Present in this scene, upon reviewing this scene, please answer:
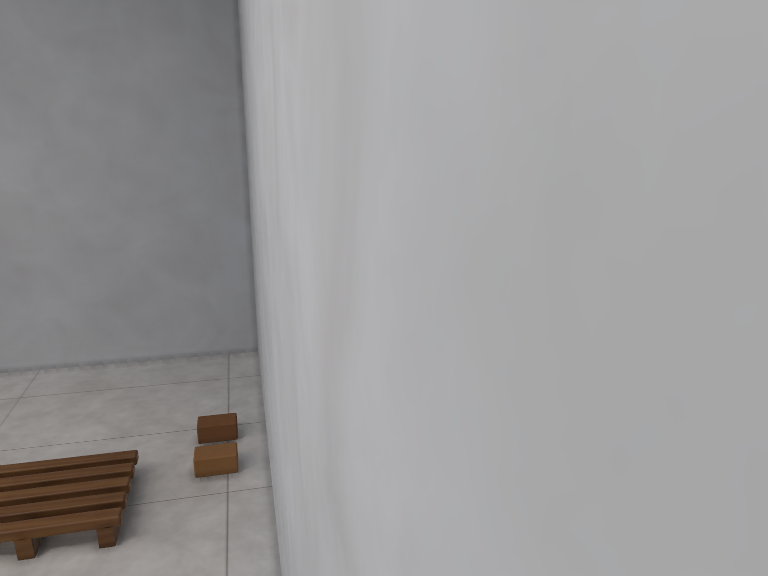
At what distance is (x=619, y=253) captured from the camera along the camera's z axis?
115mm

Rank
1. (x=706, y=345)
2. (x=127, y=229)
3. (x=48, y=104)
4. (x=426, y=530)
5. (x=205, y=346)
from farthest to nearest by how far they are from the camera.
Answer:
(x=205, y=346) > (x=127, y=229) > (x=48, y=104) > (x=426, y=530) > (x=706, y=345)

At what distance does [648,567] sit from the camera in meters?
0.112

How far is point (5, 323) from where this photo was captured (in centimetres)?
381.0

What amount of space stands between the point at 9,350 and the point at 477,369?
441.9cm

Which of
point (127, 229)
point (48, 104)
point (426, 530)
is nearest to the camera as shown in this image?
point (426, 530)

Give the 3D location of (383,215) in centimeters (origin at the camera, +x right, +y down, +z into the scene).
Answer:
(0.0, -3.6, 30.0)

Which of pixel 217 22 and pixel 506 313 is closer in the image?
pixel 506 313

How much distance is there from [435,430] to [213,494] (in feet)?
8.995

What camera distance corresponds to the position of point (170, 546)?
94.37 inches

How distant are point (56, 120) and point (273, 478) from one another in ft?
8.289

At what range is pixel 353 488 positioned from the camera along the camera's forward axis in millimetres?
448

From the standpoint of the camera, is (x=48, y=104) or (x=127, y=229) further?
(x=127, y=229)

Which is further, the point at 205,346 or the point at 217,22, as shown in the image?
the point at 205,346

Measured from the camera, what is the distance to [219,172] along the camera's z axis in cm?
384.7

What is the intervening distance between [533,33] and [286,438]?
4.154 ft

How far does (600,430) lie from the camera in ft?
0.409

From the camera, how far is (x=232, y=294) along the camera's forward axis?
13.441ft

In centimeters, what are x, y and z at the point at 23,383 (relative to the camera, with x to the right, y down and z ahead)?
(-224.3, 59.4, 375.3)

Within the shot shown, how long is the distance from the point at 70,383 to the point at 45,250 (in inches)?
33.09

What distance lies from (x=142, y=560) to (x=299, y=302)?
6.619 feet

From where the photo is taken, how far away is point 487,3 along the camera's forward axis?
165mm

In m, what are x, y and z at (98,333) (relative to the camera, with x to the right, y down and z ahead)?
(-1.876, 0.299, 3.963)
